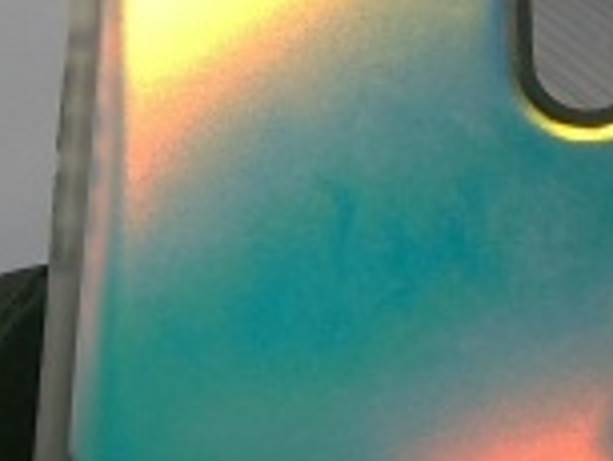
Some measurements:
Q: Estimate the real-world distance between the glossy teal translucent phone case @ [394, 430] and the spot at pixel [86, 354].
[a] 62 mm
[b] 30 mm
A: b
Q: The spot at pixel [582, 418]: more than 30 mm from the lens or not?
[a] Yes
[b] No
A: a
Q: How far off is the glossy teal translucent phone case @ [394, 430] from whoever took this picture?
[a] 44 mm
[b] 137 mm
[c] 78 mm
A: c
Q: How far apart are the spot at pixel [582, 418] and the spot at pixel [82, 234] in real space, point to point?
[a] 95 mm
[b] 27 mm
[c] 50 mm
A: c
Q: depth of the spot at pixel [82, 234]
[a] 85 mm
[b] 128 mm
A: a
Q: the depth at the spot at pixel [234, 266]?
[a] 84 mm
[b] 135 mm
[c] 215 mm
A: a
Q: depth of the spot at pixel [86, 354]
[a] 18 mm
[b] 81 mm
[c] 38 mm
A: b
